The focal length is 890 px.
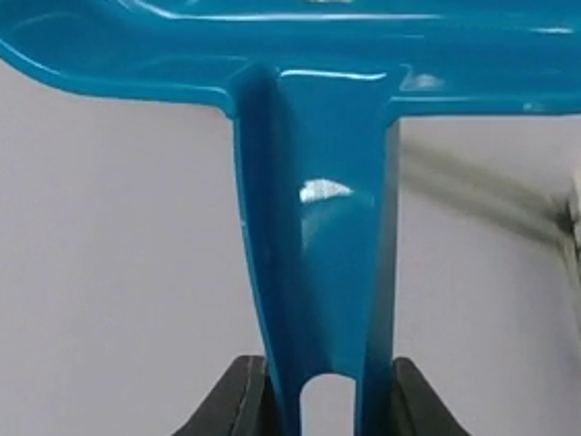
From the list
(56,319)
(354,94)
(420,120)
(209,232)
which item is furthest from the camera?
(420,120)

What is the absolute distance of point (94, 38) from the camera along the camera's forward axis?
13.0cm

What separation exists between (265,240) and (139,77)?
27mm

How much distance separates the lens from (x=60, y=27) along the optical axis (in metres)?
0.130

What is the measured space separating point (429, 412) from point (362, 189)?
0.100 ft

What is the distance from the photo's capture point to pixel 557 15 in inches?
4.82

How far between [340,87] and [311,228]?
0.064ft

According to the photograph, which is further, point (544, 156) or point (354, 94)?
point (544, 156)

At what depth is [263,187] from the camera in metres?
0.120

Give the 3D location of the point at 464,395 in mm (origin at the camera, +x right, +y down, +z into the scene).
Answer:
(129, 132, 649)

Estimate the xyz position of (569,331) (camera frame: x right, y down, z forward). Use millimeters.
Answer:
(241, 98, 750)

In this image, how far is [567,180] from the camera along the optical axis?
77.4 cm

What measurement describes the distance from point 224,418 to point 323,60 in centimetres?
4.9

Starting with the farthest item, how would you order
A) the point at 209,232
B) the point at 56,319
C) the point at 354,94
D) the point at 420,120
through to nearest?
the point at 420,120, the point at 209,232, the point at 56,319, the point at 354,94

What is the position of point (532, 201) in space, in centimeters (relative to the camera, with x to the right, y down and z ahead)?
(21.6, -1.4, 78.2)

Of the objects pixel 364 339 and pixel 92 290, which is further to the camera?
pixel 92 290

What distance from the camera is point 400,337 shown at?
0.643 metres

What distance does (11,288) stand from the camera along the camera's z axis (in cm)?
50.1

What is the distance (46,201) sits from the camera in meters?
0.541

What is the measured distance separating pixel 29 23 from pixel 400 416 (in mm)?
74

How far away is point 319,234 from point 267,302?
0.46 inches

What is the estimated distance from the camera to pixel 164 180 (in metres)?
0.598
